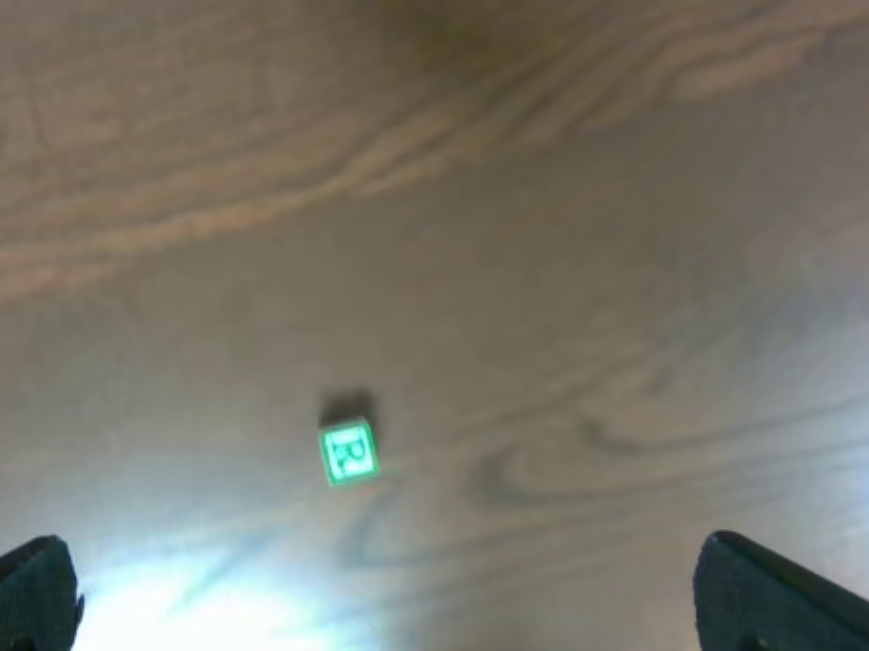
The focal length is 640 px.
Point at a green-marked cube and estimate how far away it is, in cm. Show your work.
Location: (348, 444)
Edges: (343, 424), (355, 480)
Apparent span = √((355 − 343)² + (480 − 424)²) = 57 px
True span ≈ 3.3 cm
Depth = focal length × true span / apparent span = 640 × 3.3 / 57 = 37.1 cm
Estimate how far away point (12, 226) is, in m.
0.377
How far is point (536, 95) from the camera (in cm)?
41.2
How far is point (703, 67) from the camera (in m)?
0.425
